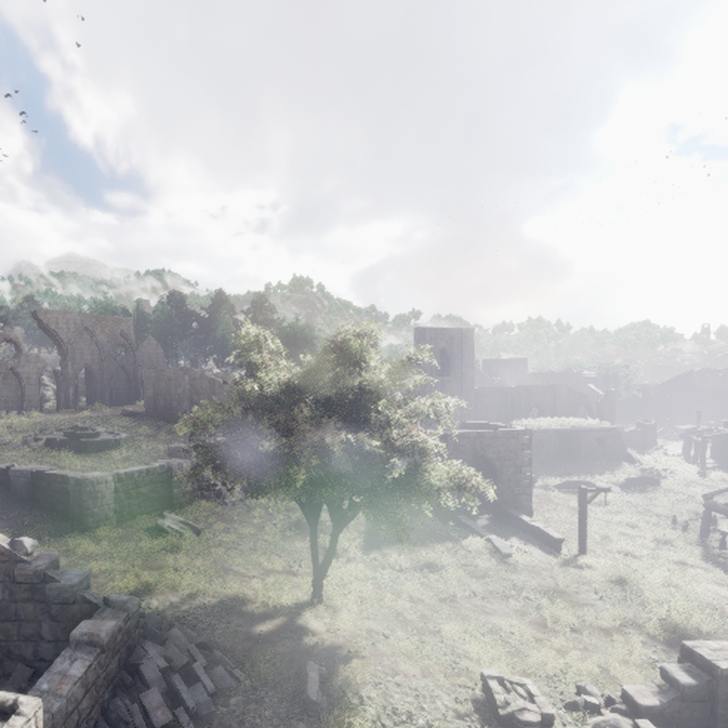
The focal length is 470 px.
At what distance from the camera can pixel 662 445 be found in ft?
188

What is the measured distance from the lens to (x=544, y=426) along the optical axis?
41.8 meters

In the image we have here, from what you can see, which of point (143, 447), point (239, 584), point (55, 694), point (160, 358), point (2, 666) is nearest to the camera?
point (55, 694)

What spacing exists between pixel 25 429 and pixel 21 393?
7610 mm

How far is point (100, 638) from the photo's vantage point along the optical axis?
9153mm

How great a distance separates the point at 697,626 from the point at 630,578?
8.46 ft

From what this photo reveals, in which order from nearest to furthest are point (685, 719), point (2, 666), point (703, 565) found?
point (2, 666) → point (685, 719) → point (703, 565)

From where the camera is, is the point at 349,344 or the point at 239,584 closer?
the point at 349,344

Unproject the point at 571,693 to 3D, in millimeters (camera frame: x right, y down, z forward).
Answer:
(5702, 9142, 12726)

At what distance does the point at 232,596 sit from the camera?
601 inches

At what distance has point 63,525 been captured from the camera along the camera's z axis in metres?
19.3

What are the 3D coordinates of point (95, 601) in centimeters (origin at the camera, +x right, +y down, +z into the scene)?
(-649, 575, 1052)

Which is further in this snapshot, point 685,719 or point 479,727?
point 685,719

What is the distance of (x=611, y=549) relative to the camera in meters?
24.7

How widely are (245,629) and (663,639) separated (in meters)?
13.9

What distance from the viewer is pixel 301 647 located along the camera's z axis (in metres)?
13.0

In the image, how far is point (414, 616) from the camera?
15811 millimetres

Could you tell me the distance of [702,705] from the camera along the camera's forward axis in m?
11.7

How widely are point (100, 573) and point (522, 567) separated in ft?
54.9

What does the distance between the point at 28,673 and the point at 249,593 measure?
7.18 metres

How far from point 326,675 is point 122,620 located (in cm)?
537

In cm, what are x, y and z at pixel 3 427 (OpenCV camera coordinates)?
(-2797, 503, 3450)

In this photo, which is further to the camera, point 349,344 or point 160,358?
point 160,358
